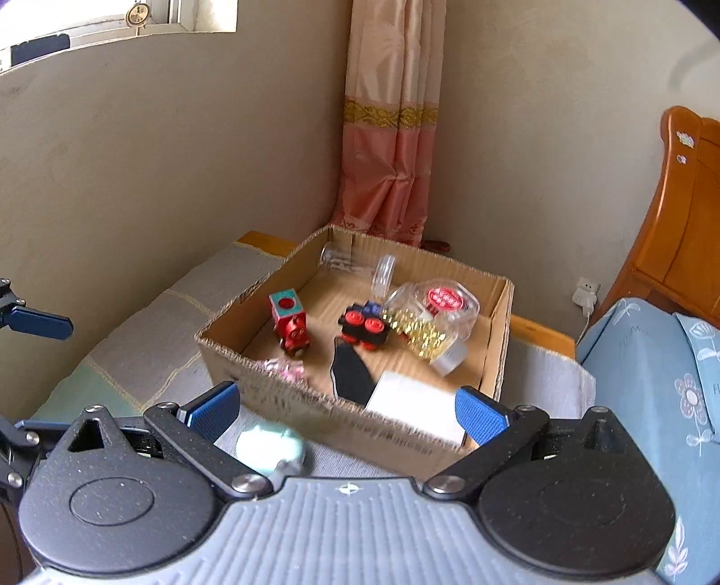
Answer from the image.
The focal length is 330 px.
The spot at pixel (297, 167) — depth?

72.4 centimetres

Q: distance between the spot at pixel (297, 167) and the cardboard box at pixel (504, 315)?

58.9 centimetres

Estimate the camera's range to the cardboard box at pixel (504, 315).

33.3 centimetres

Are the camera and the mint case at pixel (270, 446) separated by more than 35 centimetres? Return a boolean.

False

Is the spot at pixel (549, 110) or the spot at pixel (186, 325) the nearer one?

The spot at pixel (186, 325)

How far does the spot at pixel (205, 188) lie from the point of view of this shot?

50.5 centimetres

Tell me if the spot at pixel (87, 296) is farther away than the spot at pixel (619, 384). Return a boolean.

False

